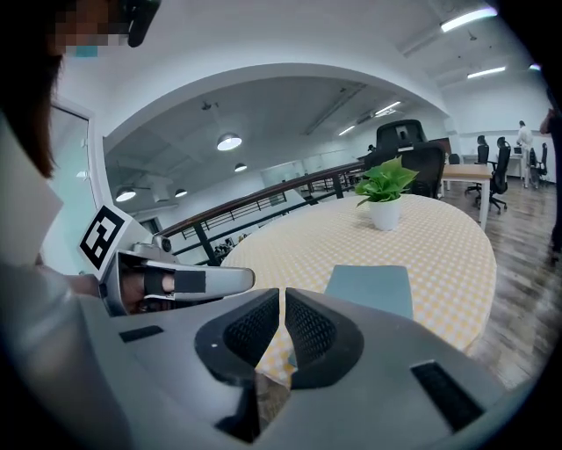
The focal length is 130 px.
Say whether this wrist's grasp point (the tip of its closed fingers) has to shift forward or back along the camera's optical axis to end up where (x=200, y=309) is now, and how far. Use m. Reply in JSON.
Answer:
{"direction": "back", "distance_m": 0.044}

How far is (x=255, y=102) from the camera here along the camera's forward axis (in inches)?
108.57

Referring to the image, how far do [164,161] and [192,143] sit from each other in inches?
47.67

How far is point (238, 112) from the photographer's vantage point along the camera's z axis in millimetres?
2898

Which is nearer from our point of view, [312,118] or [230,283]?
[230,283]

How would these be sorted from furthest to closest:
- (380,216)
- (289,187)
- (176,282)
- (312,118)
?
(312,118)
(289,187)
(380,216)
(176,282)

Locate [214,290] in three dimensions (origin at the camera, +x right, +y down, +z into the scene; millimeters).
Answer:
(-59, 61, 106)

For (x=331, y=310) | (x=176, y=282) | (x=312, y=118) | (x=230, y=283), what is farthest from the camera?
(x=312, y=118)

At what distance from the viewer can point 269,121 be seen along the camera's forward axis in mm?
3853

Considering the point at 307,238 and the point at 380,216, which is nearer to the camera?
the point at 380,216

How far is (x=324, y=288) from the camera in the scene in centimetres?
24.5

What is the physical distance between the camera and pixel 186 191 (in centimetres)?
481.0

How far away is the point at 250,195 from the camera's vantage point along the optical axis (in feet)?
3.484

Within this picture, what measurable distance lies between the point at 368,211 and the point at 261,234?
21.90 inches

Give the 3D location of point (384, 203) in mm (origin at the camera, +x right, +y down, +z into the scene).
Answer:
(294, -57, 313)

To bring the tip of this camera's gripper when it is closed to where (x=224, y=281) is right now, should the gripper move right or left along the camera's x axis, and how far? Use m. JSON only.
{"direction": "left", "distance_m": 0.046}

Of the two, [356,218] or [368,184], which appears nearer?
[368,184]

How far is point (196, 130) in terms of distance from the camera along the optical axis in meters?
2.885

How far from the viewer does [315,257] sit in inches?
14.24

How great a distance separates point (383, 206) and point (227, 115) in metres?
4.228

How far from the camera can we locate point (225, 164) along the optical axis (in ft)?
16.029

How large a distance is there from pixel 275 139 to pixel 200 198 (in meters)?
4.016

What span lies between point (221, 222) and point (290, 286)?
5.862 meters

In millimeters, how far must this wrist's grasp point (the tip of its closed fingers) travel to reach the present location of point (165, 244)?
149

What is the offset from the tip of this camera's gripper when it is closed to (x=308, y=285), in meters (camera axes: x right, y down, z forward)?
(0.070, 0.081, 0.164)

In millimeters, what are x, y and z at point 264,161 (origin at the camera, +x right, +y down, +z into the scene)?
(-631, -2641, 5253)

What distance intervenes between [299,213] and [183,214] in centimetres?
601.9
